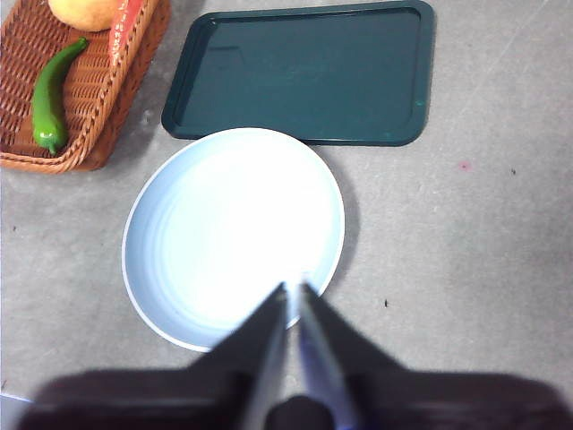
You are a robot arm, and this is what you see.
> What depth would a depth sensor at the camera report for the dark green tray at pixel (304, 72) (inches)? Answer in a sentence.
The picture puts the dark green tray at pixel (304, 72) at a depth of 16.0 inches.
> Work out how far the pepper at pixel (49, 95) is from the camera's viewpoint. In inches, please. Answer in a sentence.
The range from the camera to the pepper at pixel (49, 95) is 17.1 inches.
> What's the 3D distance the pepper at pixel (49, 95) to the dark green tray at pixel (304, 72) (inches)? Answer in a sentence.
A straight line from the pepper at pixel (49, 95) to the dark green tray at pixel (304, 72) would be 10.8 inches long.
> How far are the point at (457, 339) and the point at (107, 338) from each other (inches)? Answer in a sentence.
The actual distance between the point at (457, 339) and the point at (107, 338) is close to 11.4 inches.
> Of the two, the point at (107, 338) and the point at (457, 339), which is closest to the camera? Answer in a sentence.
Between the point at (457, 339) and the point at (107, 338), the nearer to the camera turns out to be the point at (457, 339).
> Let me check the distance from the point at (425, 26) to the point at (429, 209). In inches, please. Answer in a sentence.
From the point at (425, 26) to the point at (429, 209) it is 7.3 inches.
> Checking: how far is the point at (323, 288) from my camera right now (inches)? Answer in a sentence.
The point at (323, 288) appears at a camera distance of 12.5 inches.
